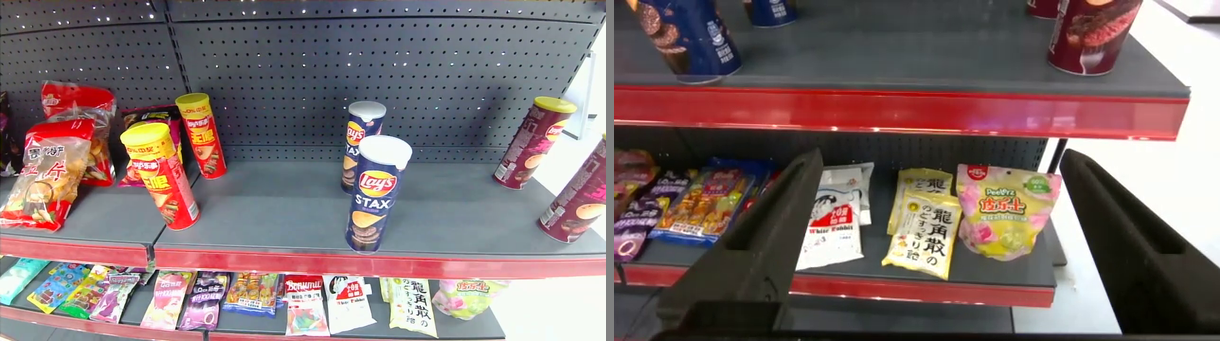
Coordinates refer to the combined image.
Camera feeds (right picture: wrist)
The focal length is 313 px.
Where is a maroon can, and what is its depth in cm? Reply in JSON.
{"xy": [1092, 33], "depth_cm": 28.3}
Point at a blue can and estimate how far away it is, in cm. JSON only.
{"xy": [690, 38], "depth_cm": 27.5}
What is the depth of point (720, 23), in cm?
29.3
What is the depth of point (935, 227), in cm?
65.9
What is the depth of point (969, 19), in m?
0.429
